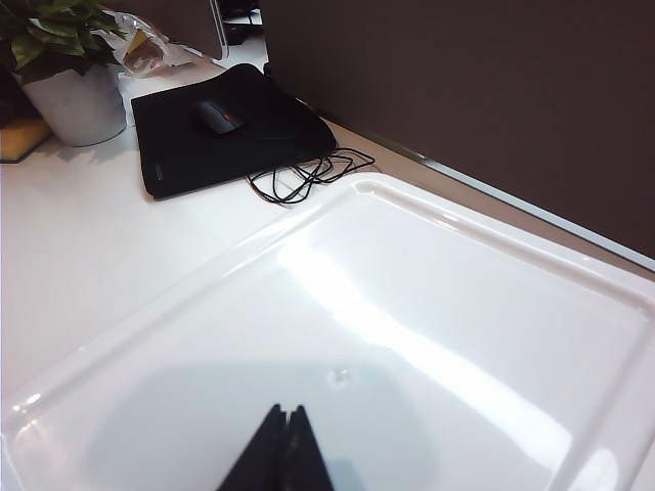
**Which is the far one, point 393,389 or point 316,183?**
point 316,183

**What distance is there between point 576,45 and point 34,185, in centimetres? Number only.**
72.4

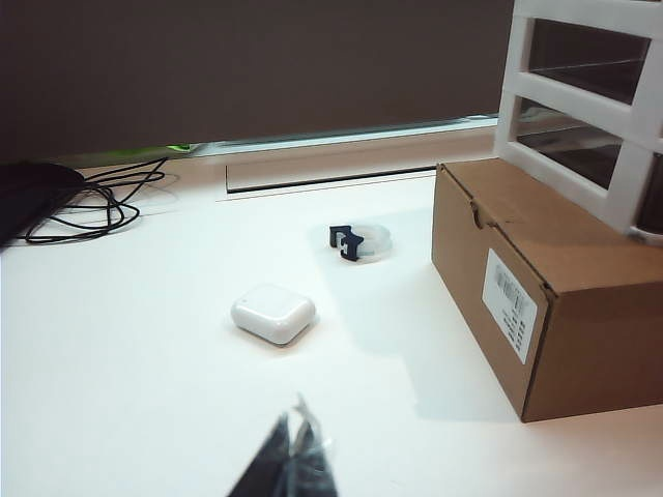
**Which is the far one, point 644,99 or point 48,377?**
point 48,377

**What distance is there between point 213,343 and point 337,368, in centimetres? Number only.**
8.8

